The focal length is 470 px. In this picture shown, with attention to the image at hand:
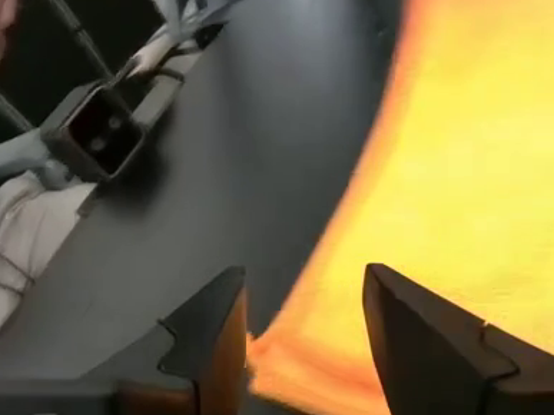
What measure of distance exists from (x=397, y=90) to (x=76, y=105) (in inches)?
6.85

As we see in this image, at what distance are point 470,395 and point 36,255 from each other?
78.7 centimetres

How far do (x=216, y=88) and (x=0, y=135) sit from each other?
2.208m

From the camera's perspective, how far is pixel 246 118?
10.49 inches

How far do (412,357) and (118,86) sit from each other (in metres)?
0.263

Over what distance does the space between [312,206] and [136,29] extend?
2.737 m

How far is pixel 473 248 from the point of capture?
0.512 feet

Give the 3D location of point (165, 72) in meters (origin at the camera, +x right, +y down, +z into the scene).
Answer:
(-0.080, -0.096, 0.327)

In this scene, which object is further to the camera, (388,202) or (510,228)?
(388,202)

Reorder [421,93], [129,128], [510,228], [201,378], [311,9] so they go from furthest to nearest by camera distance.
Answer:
[311,9]
[129,128]
[421,93]
[510,228]
[201,378]

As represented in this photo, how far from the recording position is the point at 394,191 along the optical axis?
0.184 meters

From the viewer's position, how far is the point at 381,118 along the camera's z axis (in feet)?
0.708

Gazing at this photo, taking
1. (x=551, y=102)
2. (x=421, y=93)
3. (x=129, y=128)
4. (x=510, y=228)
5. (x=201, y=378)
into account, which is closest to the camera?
(x=201, y=378)

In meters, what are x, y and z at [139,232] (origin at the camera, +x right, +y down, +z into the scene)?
(-0.072, 0.013, 0.240)

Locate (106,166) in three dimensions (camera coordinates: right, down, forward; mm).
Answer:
(-101, -24, 270)

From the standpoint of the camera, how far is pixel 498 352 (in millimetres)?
65

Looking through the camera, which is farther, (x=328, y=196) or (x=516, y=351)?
(x=328, y=196)

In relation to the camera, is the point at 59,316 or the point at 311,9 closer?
the point at 59,316

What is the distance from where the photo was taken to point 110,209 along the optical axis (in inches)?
10.40

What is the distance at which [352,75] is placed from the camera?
25.3 centimetres

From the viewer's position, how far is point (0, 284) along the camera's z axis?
0.709 meters

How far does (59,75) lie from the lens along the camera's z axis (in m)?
2.291
